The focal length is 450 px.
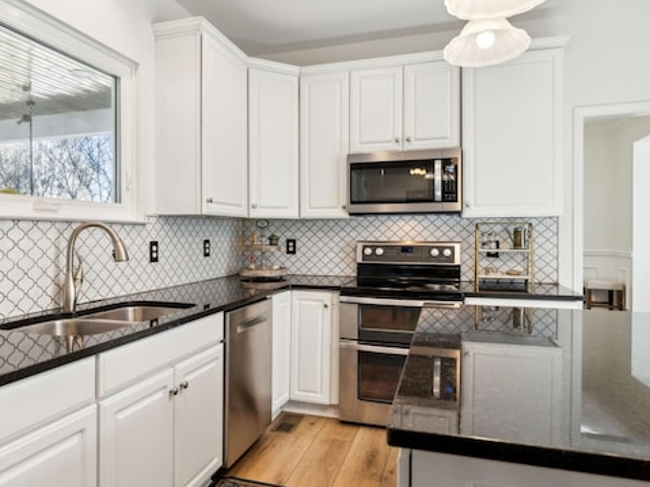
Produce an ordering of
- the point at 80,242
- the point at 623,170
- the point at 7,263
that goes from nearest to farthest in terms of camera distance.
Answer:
the point at 7,263 → the point at 80,242 → the point at 623,170

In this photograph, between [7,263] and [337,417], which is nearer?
[7,263]

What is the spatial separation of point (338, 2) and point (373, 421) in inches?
105

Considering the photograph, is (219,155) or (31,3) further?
(219,155)

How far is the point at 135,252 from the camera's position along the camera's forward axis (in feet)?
7.89

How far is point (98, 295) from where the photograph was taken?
7.06ft

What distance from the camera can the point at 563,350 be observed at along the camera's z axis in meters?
1.20

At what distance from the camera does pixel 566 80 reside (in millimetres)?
3143

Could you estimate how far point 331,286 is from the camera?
301 centimetres

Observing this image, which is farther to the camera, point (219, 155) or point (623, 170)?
point (623, 170)

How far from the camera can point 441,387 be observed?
0.90m

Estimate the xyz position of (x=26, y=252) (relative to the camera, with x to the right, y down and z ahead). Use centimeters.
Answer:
(-122, 4, 178)

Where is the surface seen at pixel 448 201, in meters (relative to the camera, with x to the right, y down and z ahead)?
(0.78, -0.27, 2.94)

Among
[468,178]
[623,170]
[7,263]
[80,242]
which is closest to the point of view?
[7,263]

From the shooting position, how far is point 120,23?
89.1 inches

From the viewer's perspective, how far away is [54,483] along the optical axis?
1.25 meters

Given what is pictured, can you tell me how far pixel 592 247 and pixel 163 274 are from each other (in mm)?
5597

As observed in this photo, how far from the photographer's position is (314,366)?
3059 millimetres

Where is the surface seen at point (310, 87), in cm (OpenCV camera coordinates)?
(-11, -112, 322)

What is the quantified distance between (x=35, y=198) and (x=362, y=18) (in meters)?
2.35

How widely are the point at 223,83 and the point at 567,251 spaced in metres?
2.52

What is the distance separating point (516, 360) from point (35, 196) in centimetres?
193

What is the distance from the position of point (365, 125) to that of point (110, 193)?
172 cm
